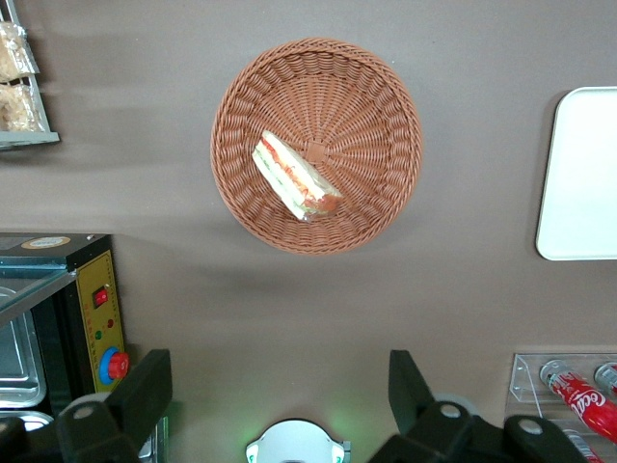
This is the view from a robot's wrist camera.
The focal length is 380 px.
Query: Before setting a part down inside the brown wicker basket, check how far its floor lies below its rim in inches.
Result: 1.7 in.
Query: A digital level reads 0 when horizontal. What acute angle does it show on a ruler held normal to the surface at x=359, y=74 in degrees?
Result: 29°.
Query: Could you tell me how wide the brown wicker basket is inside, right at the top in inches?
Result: 10.8 in.
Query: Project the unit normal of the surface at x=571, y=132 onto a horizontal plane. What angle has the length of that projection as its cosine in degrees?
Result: 89°.
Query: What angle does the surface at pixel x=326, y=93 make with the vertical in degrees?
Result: 87°.
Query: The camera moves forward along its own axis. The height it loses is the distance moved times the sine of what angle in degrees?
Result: 75°.
